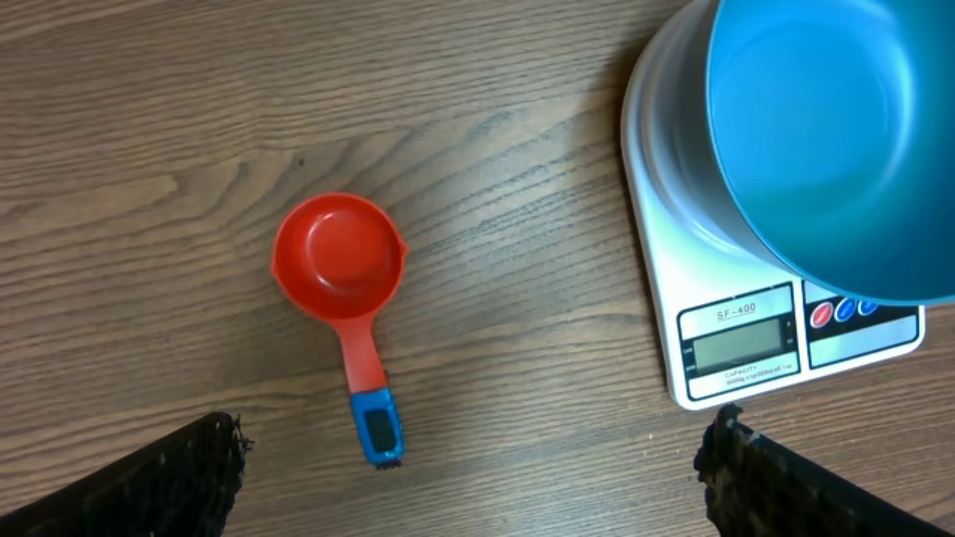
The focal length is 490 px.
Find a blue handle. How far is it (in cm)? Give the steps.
Pixel: (373, 403)
Edges: (358, 433), (401, 424)
Size in the image = sqrt((401 - 358)^2 + (433 - 424)^2) = 44 px
Actual size: about 2.3 cm
Distance = focal length * actual size / size in the image = 490 * 2.3 / 44 = 25.6 cm
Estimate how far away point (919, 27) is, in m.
0.23
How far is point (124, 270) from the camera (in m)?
0.26
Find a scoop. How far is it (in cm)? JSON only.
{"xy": [339, 254], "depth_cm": 26.2}
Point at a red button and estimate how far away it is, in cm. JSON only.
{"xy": [821, 318], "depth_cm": 27.0}
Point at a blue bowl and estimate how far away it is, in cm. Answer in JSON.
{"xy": [830, 69], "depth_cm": 23.6}
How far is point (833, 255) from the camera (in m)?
0.23
